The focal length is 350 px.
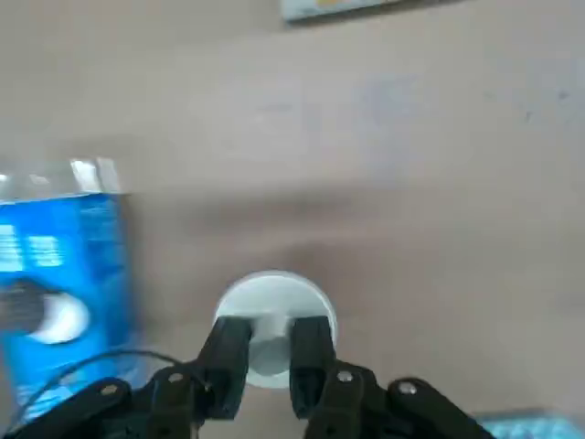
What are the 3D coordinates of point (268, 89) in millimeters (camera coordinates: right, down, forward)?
(-22, -109, 286)

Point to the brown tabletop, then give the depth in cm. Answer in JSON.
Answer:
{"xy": [411, 183], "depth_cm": 30.2}

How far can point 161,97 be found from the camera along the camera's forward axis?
0.285m

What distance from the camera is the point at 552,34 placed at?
28.3 cm

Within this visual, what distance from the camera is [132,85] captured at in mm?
283

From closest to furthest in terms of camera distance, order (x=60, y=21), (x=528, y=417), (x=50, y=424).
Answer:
(x=50, y=424)
(x=60, y=21)
(x=528, y=417)

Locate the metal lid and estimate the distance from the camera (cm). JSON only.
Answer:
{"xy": [275, 315], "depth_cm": 15.1}

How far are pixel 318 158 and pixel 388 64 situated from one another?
94 millimetres

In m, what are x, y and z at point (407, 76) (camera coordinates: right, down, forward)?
(0.091, -0.120, 0.287)

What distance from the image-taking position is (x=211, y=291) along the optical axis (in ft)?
1.033

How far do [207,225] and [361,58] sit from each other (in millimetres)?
187

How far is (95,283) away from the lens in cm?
23.7

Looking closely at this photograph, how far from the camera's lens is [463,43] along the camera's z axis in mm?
283

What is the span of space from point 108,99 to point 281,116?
0.461ft

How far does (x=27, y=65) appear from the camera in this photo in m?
0.278

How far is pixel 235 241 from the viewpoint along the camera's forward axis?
12.10 inches

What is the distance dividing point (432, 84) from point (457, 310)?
20.1 cm

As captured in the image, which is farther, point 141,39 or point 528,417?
point 528,417

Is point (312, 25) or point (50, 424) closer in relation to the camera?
point (50, 424)
